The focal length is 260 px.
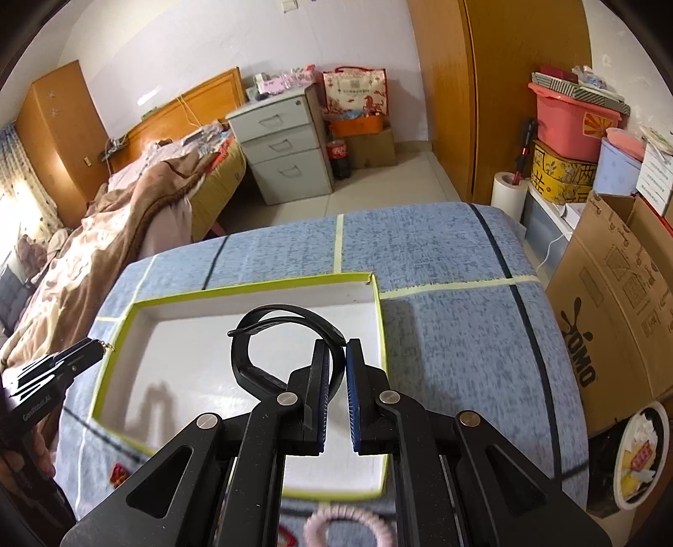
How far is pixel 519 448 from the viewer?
0.349 feet

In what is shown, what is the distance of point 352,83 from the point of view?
107.6 cm

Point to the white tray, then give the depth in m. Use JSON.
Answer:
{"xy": [260, 285], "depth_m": 0.208}

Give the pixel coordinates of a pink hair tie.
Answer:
[348,526]

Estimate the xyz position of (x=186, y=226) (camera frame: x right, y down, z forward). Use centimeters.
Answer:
(-51.1, -19.4, 77.7)

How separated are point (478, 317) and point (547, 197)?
0.802m

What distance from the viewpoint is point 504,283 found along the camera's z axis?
0.188 meters

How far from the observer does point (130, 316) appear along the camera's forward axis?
23.1cm

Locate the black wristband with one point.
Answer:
[269, 333]

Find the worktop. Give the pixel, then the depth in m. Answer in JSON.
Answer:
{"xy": [442, 337], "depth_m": 0.174}

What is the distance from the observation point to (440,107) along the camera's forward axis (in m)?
0.921

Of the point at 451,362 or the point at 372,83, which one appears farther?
the point at 372,83

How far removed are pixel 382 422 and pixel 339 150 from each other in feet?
4.595

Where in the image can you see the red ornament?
[117, 471]

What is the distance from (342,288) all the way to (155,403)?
0.209m

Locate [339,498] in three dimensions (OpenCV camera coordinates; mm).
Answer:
(2, 110, 98)

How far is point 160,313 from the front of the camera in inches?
9.65

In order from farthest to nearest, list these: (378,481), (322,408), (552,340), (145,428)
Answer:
(145,428) > (552,340) > (378,481) > (322,408)

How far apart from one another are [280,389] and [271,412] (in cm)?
5.5

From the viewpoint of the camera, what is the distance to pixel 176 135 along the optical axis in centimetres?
134.2

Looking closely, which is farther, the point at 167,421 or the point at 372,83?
the point at 372,83

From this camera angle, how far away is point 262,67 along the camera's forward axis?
3.659 feet
